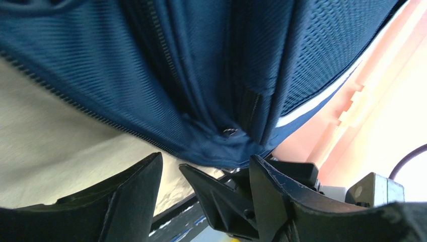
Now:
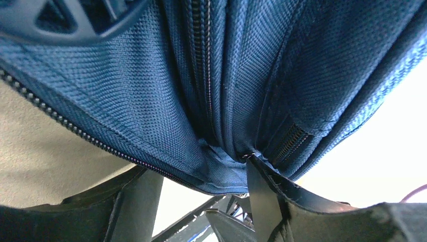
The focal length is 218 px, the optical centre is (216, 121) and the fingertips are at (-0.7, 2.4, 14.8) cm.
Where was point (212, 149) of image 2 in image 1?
[196, 124]
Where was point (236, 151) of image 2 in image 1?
[217, 126]
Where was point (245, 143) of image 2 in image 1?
[222, 117]
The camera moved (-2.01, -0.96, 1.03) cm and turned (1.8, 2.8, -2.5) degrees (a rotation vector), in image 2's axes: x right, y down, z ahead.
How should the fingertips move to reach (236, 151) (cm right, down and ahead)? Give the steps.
In image 1: (217, 126)
Lens distortion: small
With the camera's turn undone = (217, 126) rotated by (-1.8, -2.8, 2.5) degrees = (206, 133)
Parallax in x = 206 - 236 = -30 px
Pixels from centre = 206 - 216 = -10 px
Depth = (focal length * move right - pixels from centre * move ahead) / parallax = (218 * (-2.01) - (-10) * 1.03) / (-30) = (-438.18 - (-10.3)) / (-30) = -427.88 / (-30) = 14.3 cm
Right of the camera = (x - centre x) * depth / focal length = (236 - 216) * 14.3 / 218 = 1.3 cm
Down from the camera = (y - centre y) * depth / focal length = (151 - 121) * 14.3 / 218 = 2.0 cm
From the fingertips = (right, down, depth) - fingertips = (1.3, 2.0, 14.3) - (-0.7, 2.4, 14.8) = (2.0, -0.4, -0.5) cm
Between the fingers? maybe
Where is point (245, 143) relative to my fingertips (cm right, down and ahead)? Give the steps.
In image 1: (222, 117)
Lens distortion: small
With the camera's turn undone = (222, 117) rotated by (-1.8, -2.8, 2.5) degrees = (211, 124)
Parallax in x = 211 - 245 = -34 px
Pixels from centre = 211 - 216 = -5 px
Depth = (focal length * move right - pixels from centre * move ahead) / parallax = (218 * (-2.01) - (-5) * 1.03) / (-34) = (-438.18 - (-5.15)) / (-34) = -433.03 / (-34) = 12.7 cm
Right of the camera = (x - centre x) * depth / focal length = (245 - 216) * 12.7 / 218 = 1.7 cm
Down from the camera = (y - centre y) * depth / focal length = (143 - 121) * 12.7 / 218 = 1.3 cm
From the fingertips = (right, down, depth) - fingertips = (1.7, 1.3, 12.7) - (-0.7, 2.4, 14.8) = (2.4, -1.1, -2.1) cm
Between the fingers? no
